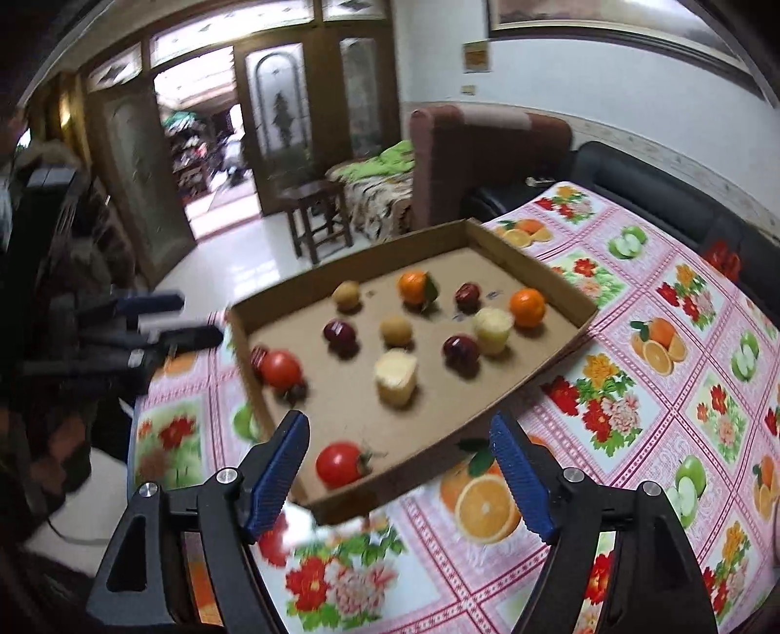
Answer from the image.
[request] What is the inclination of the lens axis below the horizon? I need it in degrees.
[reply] ~44 deg
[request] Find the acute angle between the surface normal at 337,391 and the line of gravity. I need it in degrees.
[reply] ~2 deg
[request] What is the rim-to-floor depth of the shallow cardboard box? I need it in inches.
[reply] ~1.2 inches
